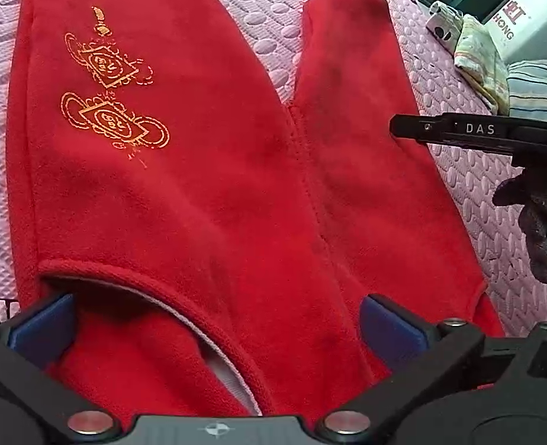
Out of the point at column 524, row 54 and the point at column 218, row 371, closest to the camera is the point at column 218, row 371.
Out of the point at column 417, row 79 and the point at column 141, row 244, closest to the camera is the point at column 141, row 244.
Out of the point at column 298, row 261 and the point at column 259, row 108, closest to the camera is the point at column 298, row 261.
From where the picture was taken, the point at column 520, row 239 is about 17 in away.
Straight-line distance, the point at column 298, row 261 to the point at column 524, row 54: 44 in.
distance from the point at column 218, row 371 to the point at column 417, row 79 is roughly 18 in
